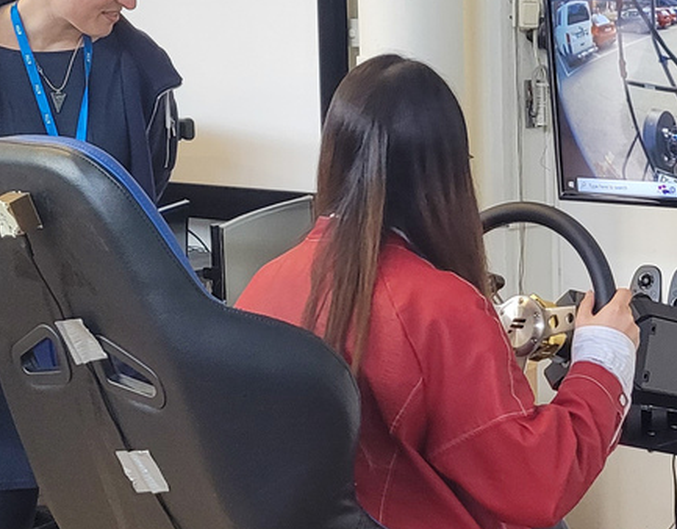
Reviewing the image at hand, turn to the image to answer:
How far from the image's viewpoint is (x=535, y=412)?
1.61 meters

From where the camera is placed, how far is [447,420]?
158 centimetres

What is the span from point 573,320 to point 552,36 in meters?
1.38

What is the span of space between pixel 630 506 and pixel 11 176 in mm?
2457

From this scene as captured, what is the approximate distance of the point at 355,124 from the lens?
1.67 meters

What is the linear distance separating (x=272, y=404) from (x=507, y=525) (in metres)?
0.44

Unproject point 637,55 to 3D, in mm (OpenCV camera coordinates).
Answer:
(593, -416, 2987)

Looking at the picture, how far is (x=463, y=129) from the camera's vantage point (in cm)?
170

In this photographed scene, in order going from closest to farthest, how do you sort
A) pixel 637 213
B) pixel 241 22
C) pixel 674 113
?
pixel 674 113, pixel 637 213, pixel 241 22

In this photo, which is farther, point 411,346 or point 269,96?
point 269,96

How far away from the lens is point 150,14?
4.37 meters

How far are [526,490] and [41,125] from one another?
1.17 meters

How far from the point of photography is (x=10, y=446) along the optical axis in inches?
95.3

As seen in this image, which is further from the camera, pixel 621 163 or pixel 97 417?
pixel 621 163

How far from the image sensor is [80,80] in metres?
2.49

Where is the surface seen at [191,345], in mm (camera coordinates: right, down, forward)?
(-128, 70, 1355)

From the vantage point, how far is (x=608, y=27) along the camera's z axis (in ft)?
9.91

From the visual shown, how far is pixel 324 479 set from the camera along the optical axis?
1.40 metres

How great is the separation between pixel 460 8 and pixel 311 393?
2.23 m

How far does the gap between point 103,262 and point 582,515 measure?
8.16 ft

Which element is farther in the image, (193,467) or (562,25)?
(562,25)

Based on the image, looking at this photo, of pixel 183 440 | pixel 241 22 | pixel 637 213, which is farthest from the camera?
pixel 241 22

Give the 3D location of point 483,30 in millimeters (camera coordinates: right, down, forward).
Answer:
(346, -558, 3611)
